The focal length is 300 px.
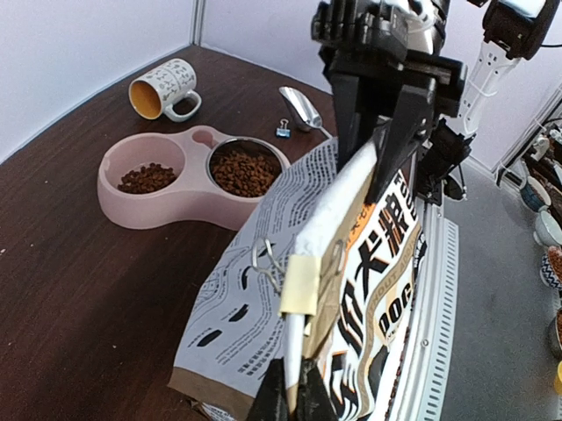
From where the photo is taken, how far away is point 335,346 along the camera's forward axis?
0.14 metres

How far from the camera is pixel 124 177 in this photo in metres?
0.41

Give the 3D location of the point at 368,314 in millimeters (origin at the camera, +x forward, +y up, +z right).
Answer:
(193, -66, 55)

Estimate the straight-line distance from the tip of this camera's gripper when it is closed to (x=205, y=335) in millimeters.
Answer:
76

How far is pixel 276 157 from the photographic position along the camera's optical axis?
0.46 m

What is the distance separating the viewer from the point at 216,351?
0.14 m

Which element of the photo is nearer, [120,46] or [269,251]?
[269,251]

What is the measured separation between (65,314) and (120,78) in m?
0.57

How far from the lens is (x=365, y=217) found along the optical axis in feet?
0.63

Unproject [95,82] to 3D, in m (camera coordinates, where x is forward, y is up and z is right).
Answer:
(0.534, 0.320, -0.449)

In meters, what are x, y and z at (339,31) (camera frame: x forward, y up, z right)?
(0.109, 0.082, 0.022)

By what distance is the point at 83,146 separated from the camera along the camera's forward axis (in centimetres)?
43.8

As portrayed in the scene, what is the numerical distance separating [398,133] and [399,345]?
1.024ft

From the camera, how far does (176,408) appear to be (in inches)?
10.23

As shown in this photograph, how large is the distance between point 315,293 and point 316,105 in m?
0.66

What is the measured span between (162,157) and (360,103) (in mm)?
361

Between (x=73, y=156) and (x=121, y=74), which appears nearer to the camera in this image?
(x=73, y=156)

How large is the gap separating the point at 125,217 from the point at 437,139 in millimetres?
573

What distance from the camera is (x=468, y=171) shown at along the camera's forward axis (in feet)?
2.27

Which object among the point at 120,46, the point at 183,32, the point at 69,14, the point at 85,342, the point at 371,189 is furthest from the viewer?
the point at 183,32

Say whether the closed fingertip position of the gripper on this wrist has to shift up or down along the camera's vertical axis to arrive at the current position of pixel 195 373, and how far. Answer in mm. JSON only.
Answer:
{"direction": "down", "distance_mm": 19}

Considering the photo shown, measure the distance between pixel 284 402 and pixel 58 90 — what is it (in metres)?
0.69

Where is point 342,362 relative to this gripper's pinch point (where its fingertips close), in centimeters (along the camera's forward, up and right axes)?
(4.8, -2.2, 2.7)

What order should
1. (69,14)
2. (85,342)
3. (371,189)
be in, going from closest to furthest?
(371,189)
(85,342)
(69,14)

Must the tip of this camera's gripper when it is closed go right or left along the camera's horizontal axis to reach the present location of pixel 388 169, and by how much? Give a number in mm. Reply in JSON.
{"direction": "right", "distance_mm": 61}

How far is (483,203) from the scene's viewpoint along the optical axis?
620mm
